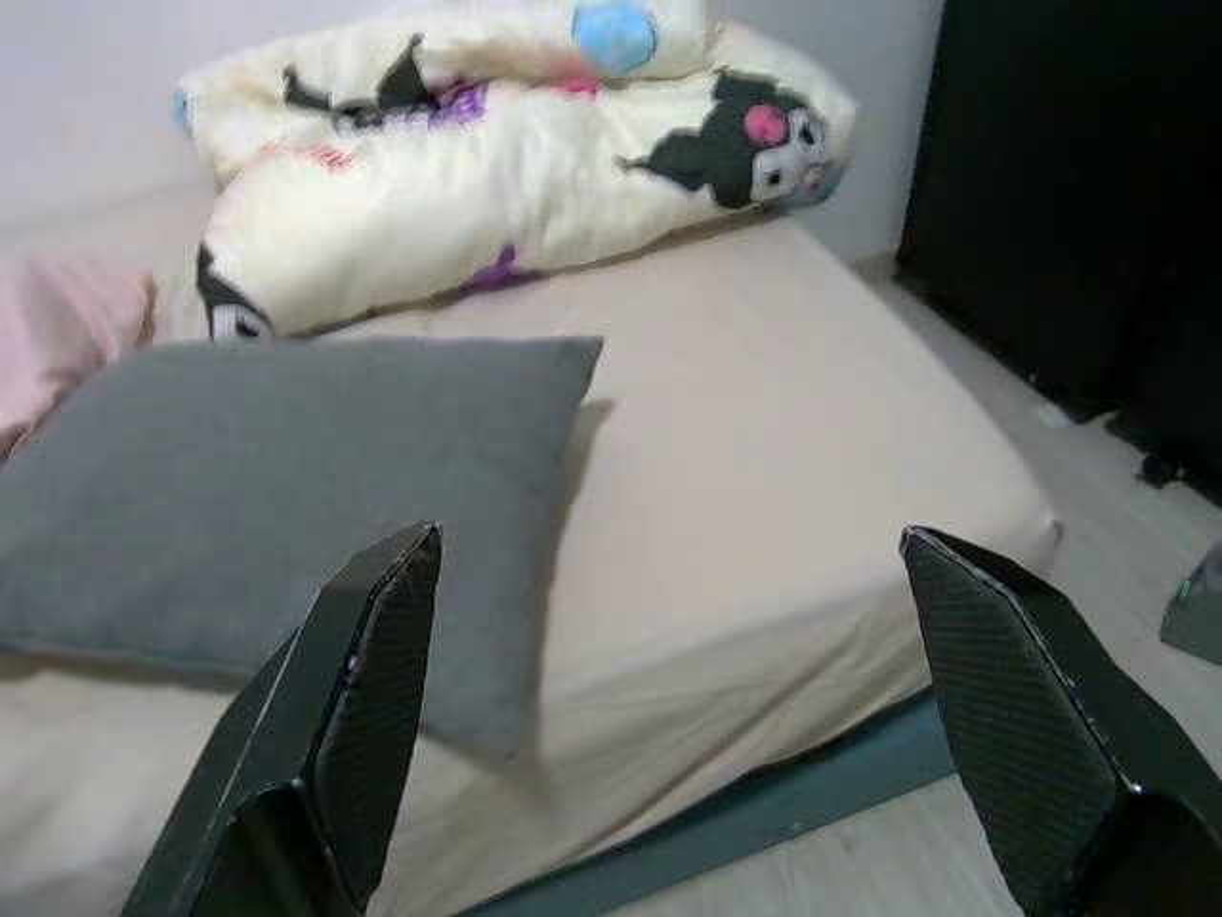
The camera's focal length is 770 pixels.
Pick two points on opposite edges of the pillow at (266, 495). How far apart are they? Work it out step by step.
Physical size ≈ 35.2 cm
Edges: (20, 449), (552, 550)
Size in pixels = √((552 − 20)² + (550 − 449)²) = 542 px
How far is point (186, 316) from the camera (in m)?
0.775
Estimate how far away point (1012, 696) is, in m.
0.083
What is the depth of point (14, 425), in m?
0.515
